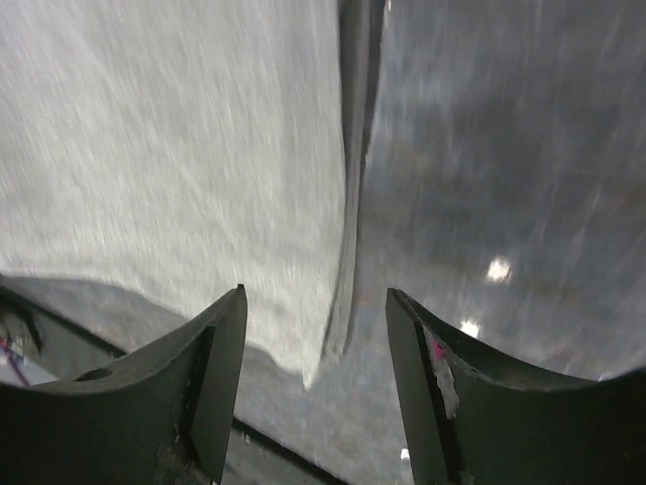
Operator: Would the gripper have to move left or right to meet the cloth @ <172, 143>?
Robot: The answer is left.
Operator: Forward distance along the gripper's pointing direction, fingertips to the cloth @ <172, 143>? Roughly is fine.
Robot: 8cm forward.
